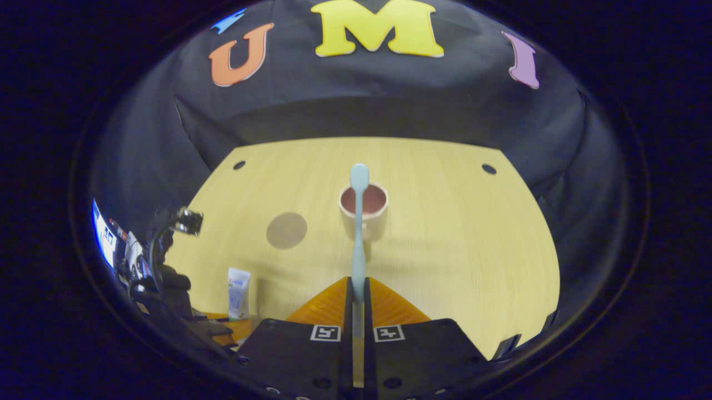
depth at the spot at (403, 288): 26cm
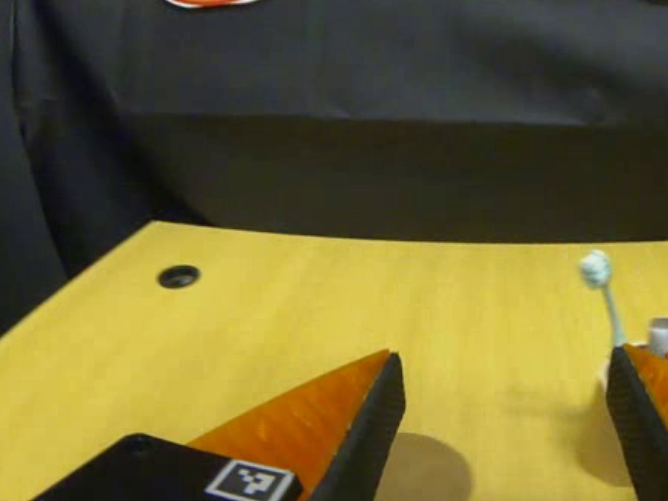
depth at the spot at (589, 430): 31cm
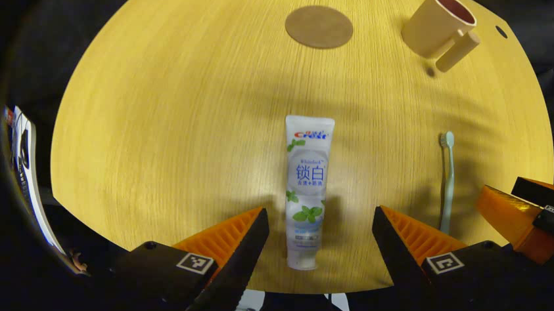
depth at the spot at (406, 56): 19cm
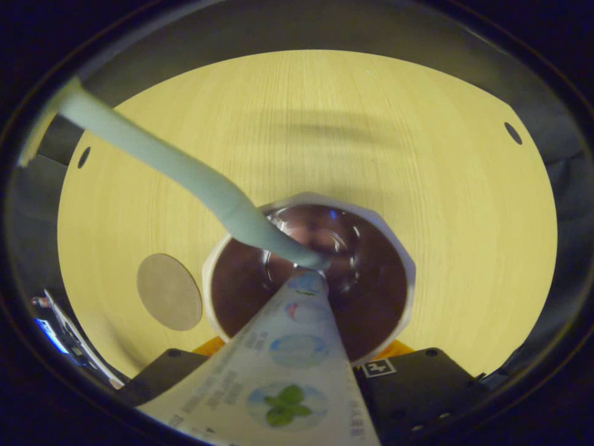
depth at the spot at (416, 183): 16cm
